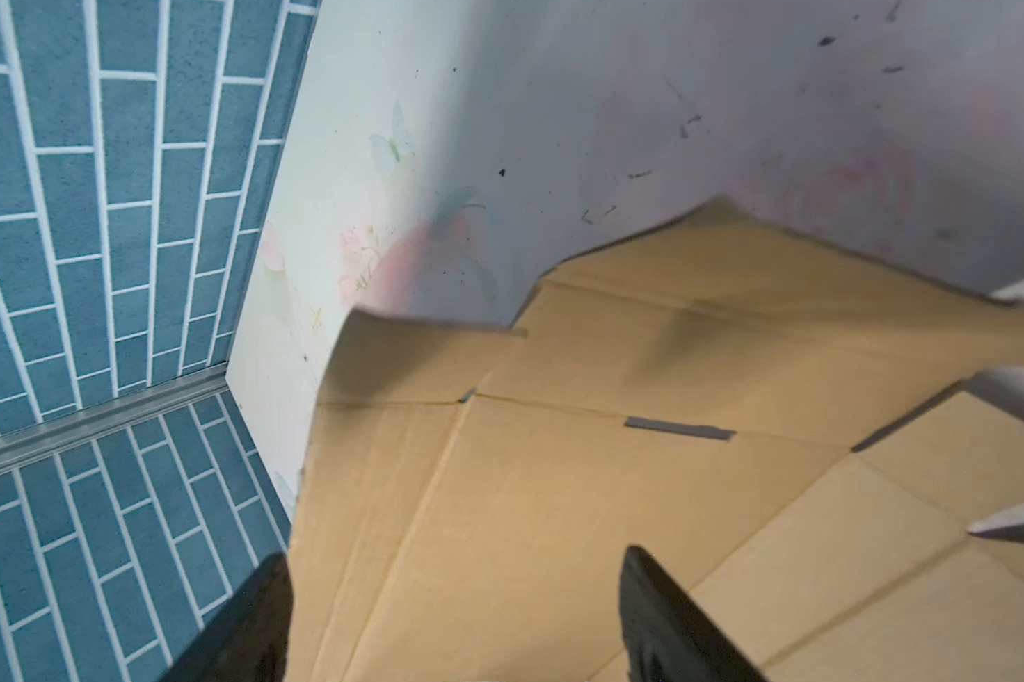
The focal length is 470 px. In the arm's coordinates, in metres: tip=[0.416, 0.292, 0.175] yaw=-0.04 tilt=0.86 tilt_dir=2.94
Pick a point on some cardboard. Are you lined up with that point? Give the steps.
Cardboard: at (467, 600)
Where the gripper would land if lowered straight down: (612, 440)
Error right in the picture ≈ -0.042 m
Error up in the picture ≈ -0.083 m
Picture right, in the arm's axes = (cos(yaw), sin(yaw)) = (cos(-0.04), sin(-0.04)) = (0.999, -0.040)
Picture up, in the arm's axes = (-sin(yaw), cos(yaw)) = (0.040, 0.999)
Move = error right * picture right + error up * picture up = -0.042 * (0.999, -0.040) + (-0.083) * (0.040, 0.999) = (-0.045, -0.081) m
Target = tip + move = (0.416, 0.292) + (-0.045, -0.081) = (0.371, 0.211) m
Length of the move = sqrt((-0.045)^2 + (-0.081)^2) = 0.093 m
Lined up (within 0.02 m)? 0.093 >= 0.02, so no
